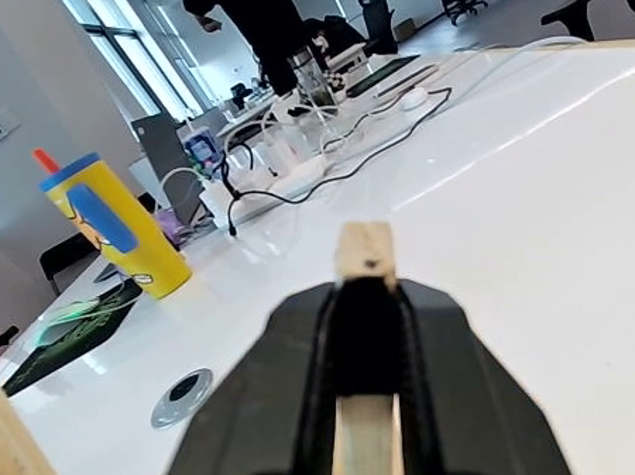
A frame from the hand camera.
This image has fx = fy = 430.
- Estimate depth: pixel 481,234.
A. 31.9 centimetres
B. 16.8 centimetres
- A.
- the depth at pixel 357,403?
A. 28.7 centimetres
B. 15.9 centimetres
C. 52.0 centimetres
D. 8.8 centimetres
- D.
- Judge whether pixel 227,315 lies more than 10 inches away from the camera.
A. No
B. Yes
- B.
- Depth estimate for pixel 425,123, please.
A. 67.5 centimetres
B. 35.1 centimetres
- A.
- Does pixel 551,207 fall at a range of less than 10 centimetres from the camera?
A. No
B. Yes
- A.
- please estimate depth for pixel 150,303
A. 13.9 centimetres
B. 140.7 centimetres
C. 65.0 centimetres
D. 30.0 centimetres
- C.
